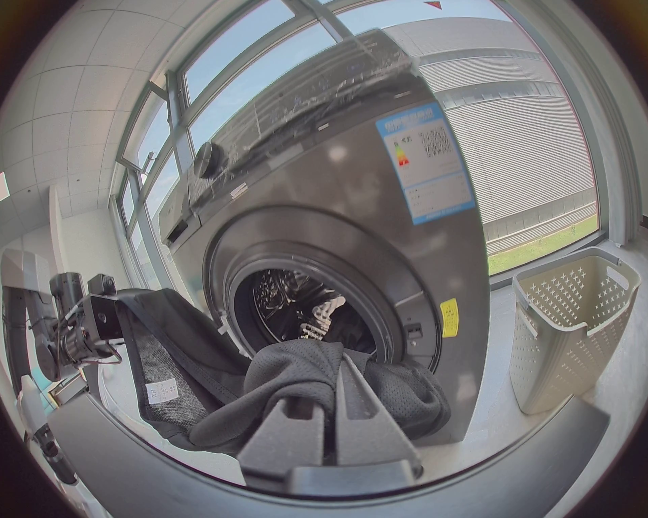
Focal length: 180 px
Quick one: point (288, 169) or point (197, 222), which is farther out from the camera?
Point (197, 222)
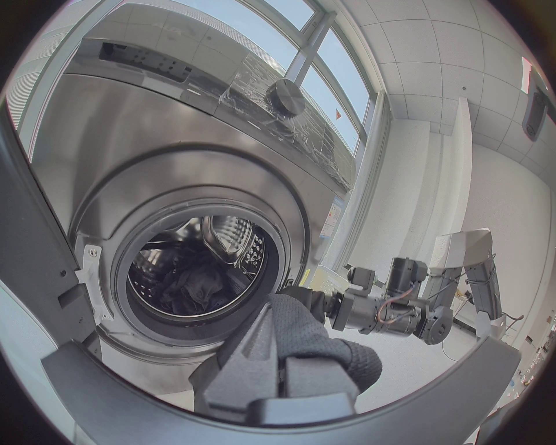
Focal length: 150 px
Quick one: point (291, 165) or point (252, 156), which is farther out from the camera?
Point (291, 165)
